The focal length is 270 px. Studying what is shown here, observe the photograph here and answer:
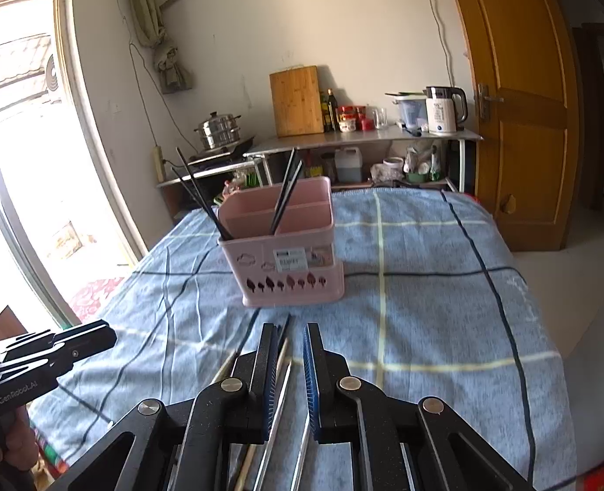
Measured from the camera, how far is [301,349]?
29.3 centimetres

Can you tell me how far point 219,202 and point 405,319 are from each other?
55.99 inches

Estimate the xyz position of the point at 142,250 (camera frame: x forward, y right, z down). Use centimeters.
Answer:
(147.4, -99.5, 2.0)

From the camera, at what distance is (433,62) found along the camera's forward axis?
1.189 metres

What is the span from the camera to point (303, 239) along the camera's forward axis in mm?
311

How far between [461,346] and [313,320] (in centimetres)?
18.3

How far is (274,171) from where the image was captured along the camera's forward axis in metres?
1.453

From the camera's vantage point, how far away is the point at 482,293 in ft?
0.966

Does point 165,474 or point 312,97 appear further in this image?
point 312,97

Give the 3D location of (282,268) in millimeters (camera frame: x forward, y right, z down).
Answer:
(337, -24, 28)

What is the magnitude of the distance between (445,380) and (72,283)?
3233mm

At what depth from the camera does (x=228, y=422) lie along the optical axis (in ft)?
0.203

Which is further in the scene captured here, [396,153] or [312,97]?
[396,153]

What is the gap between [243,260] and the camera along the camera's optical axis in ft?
1.107

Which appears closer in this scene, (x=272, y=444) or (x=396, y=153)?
(x=272, y=444)

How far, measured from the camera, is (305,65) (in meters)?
1.397

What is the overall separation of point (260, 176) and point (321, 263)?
1.129 meters

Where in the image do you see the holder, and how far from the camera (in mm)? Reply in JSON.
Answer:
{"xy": [289, 255], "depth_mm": 325}
